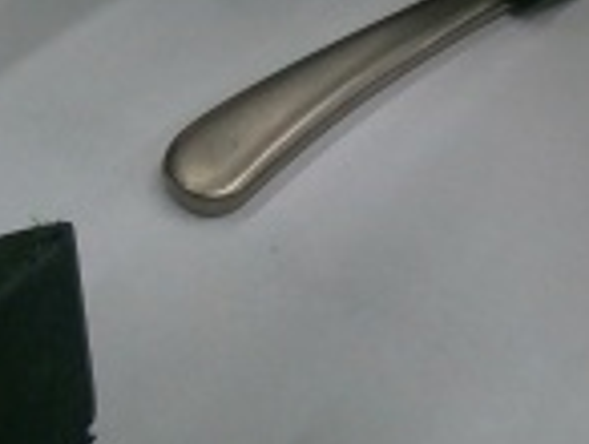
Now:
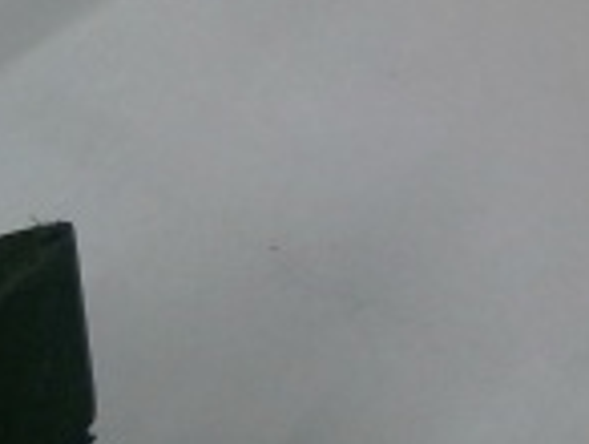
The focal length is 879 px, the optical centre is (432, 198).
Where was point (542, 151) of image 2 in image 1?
[541, 152]
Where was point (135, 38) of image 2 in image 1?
[136, 41]
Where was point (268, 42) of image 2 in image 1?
[268, 44]
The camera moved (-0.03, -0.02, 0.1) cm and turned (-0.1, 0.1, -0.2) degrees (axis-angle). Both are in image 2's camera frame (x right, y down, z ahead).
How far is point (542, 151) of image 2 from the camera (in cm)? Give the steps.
Same point in image 1: (541, 152)
Lens distortion: small
Corrected for the turn = (541, 152) rotated by (0.1, -0.1, 0.2) degrees = (540, 151)
Parallax in x = 540 - 542 = -2 px, too small to triangulate
Estimated depth ~ 17.6 cm
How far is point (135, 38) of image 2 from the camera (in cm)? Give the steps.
Same point in image 1: (136, 41)
Lens distortion: small
Corrected for the turn = (136, 41) rotated by (0.1, -0.1, 0.2) degrees = (135, 38)
Parallax in x = 135 - 135 = 0 px, too small to triangulate
Estimated depth ~ 18.1 cm
